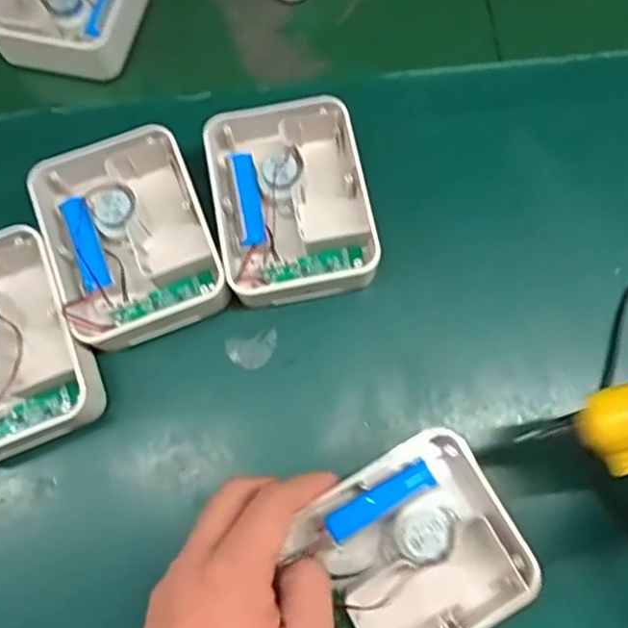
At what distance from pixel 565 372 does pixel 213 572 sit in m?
0.255

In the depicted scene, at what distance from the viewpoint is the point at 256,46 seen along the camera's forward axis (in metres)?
0.504

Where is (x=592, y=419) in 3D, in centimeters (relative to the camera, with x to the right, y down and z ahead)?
(13.3, 5.0, 30.6)

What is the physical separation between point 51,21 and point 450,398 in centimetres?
40.7

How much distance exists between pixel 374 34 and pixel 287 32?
0.071 m

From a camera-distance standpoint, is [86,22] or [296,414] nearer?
[296,414]

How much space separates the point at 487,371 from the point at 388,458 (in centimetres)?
9.5

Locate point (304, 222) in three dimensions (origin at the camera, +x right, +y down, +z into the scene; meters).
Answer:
(-0.006, -0.064, 0.441)

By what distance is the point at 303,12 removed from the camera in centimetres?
51.3

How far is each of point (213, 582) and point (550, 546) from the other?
19.9cm

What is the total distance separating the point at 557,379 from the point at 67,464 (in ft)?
1.044

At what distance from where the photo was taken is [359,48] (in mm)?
501

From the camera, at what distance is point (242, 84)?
0.488 m

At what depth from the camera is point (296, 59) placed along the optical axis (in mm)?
497

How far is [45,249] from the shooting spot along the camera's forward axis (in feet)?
1.329

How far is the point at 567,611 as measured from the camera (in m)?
0.372

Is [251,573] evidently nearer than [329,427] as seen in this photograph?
Yes

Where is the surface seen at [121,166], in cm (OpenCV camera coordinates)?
(-13.0, -10.0, 43.1)

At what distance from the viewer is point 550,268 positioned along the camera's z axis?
0.441m

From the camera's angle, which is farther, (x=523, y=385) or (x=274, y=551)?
(x=523, y=385)

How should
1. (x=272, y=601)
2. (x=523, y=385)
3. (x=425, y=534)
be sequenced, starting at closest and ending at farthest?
(x=272, y=601), (x=425, y=534), (x=523, y=385)

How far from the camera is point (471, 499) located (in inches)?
14.54

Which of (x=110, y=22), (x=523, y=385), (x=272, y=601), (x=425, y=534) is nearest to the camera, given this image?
(x=272, y=601)
